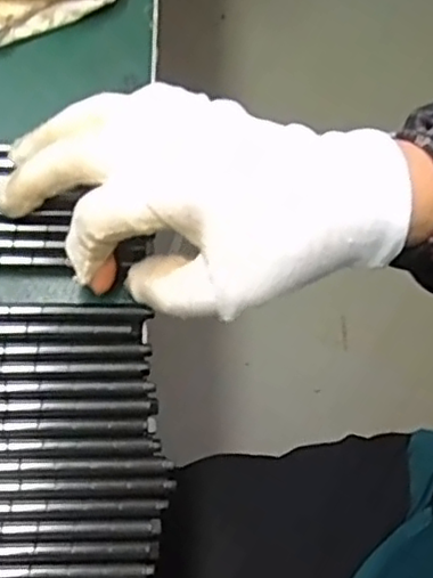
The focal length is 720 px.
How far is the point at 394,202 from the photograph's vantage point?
0.272 meters

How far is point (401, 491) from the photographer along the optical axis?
0.443 m

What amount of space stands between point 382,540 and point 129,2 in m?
0.328

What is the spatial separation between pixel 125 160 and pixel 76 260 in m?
0.043

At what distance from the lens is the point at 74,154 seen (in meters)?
0.277

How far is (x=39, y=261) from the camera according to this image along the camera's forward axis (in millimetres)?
304

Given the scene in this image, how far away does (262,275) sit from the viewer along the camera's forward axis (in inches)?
10.46

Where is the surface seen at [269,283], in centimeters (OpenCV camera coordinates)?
(1.8, -0.1, 26.6)

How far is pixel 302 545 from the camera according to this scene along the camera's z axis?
0.440 m

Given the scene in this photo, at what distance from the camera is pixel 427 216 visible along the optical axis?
0.921 ft

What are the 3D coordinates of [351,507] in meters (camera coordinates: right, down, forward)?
(0.081, 0.134, 0.449)

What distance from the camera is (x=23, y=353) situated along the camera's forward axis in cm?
28.5

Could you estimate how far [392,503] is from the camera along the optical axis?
0.441 m

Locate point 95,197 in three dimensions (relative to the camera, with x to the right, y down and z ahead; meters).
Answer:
(-0.046, -0.034, 0.271)

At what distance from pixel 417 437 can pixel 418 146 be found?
0.266m
